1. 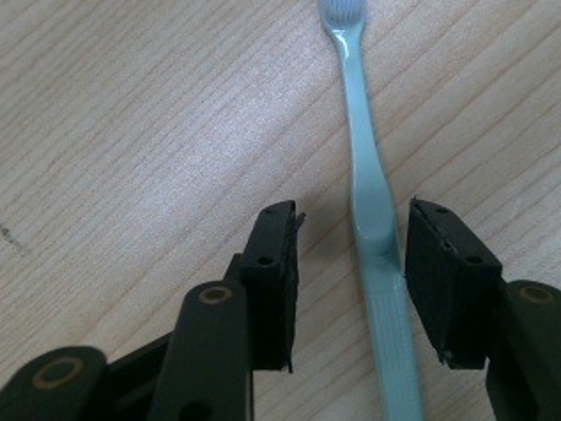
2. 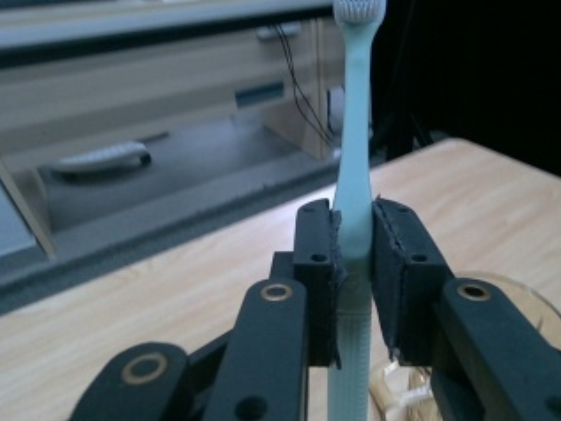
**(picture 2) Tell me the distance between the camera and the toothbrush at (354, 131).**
4.2 inches.

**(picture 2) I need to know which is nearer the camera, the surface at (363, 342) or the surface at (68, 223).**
The surface at (363, 342).

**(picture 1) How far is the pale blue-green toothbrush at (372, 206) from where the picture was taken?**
4.5 inches.

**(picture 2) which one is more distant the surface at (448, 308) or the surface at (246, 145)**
The surface at (246, 145).

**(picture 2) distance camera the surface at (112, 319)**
14.2 inches.

